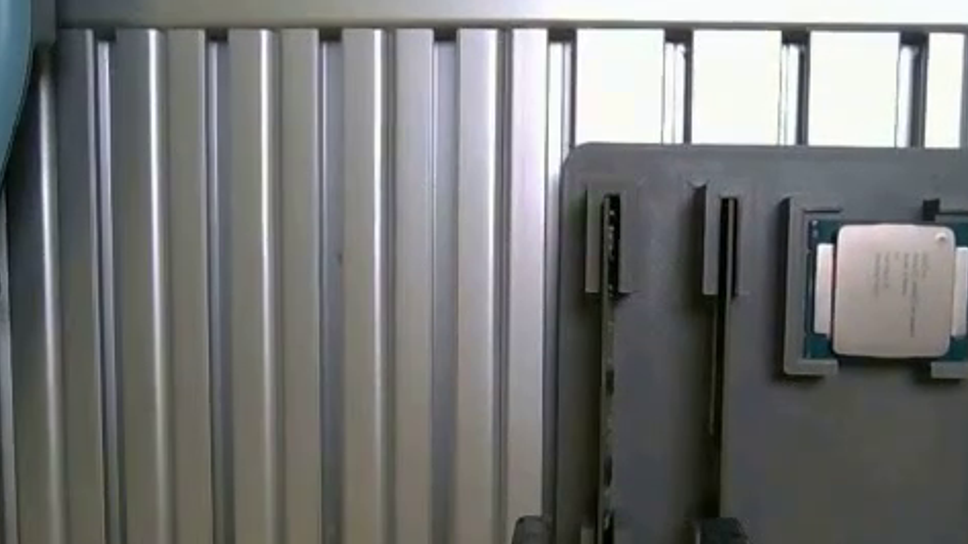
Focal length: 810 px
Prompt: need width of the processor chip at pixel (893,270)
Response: 3.9 cm

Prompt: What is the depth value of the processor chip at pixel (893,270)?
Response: 25.4 cm

